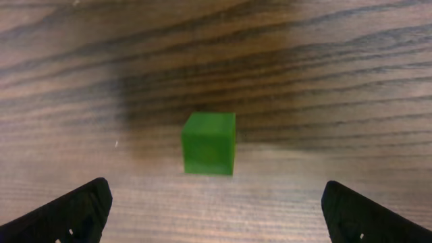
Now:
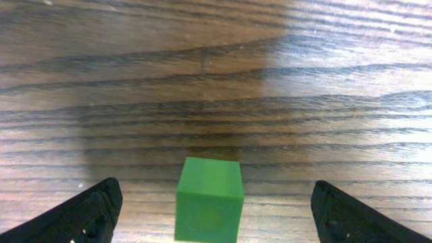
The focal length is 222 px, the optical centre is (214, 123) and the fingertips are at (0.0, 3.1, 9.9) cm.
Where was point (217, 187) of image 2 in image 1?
[213, 130]
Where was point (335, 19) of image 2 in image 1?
out of view
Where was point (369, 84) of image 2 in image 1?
[339, 30]
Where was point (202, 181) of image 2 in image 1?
[202, 127]
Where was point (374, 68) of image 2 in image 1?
[341, 15]
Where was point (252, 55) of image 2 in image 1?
[232, 19]
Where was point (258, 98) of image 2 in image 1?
[242, 56]
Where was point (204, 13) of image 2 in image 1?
out of view
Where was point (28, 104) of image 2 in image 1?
[73, 82]
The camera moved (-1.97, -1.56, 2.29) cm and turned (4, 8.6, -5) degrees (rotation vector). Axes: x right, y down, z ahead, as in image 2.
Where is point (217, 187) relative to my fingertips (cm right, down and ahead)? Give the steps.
In image 1: (213, 130)
Lens distortion: small
Without the rotation = (213, 130) rotated by (-4, -8.6, 5) degrees = (178, 144)
Shift in y = 144 - 187 = -43 px
Pixels from centre = 144 - 123 = 21 px
Depth = (focal length * move down - pixels from centre * move ahead) / shift = (222 * (-1.56) - 21 * 2.29) / (-43) = (-346.32 - 48.09) / (-43) = -394.41 / (-43) = 9.2 cm
Right of the camera = (x - centre x) * depth / focal length = (217 - 214) * 9.2 / 222 = 0.1 cm
Down from the camera = (y - centre y) * depth / focal length = (187 - 123) * 9.2 / 222 = 2.7 cm
From the fingertips = (right, down, depth) - fingertips = (0.1, 2.7, 9.2) - (0.0, 3.1, 9.9) = (0.1, -0.4, -0.7) cm
Between the fingers? yes
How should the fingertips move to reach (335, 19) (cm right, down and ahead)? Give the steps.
In image 1: out of view, so can't triangulate
Estimated depth: about 8.7 cm
Right of the camera = (x - centre x) * depth / focal length = (335 - 214) * 8.7 / 222 = 4.7 cm
Down from the camera = (y - centre y) * depth / focal length = (19 - 123) * 8.7 / 222 = -4.1 cm
From the fingertips = (right, down, depth) - fingertips = (4.7, -4.1, 8.7) - (0.0, 3.1, 9.9) = (4.7, -7.2, -1.2) cm
Between the fingers? no
